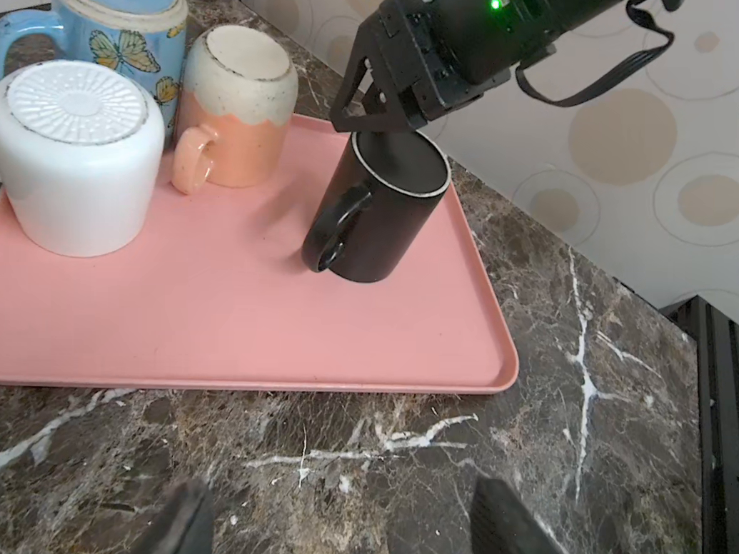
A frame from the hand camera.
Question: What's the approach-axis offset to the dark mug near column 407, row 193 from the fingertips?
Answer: Still 23.3 centimetres.

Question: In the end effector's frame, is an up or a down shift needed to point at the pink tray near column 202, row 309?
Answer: Go down.

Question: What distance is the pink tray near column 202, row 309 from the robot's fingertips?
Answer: Roughly 25.0 centimetres.

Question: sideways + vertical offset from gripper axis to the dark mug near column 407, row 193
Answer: You'd move 4.6 centimetres to the right and 3.2 centimetres down.

